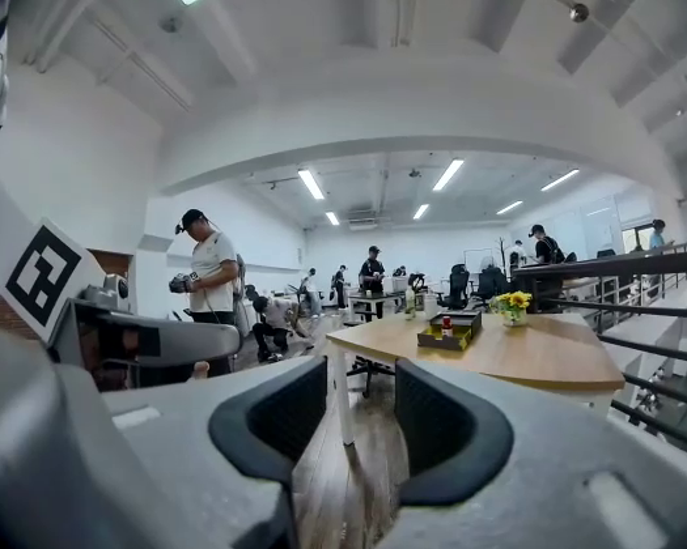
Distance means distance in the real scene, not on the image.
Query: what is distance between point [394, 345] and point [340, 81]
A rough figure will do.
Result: 2.2 m
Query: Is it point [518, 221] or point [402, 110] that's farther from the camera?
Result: point [518, 221]
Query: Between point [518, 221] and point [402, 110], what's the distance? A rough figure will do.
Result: 6.2 m
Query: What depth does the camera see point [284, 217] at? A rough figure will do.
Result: 5.8 m
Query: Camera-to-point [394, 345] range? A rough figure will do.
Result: 0.8 m
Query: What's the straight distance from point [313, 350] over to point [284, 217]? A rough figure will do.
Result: 4.3 m
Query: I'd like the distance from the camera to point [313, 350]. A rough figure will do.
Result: 2.9 m
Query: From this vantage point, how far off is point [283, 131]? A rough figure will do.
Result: 1.5 m
